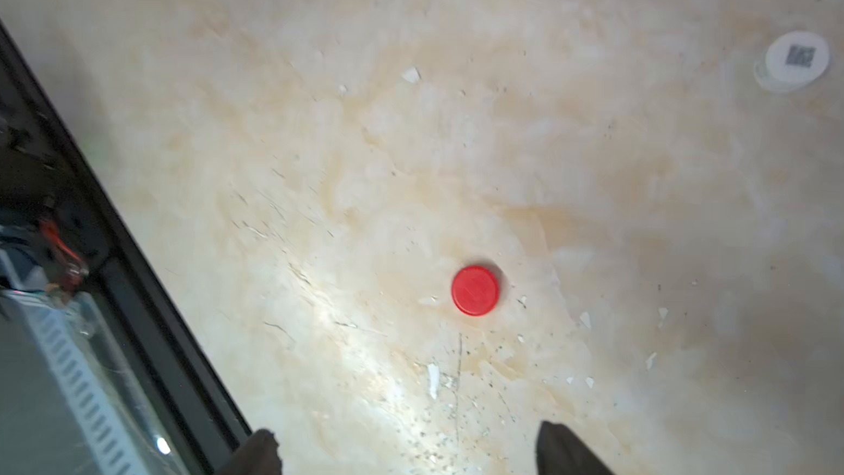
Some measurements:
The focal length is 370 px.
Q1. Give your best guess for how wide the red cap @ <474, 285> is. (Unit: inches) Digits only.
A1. 1.2

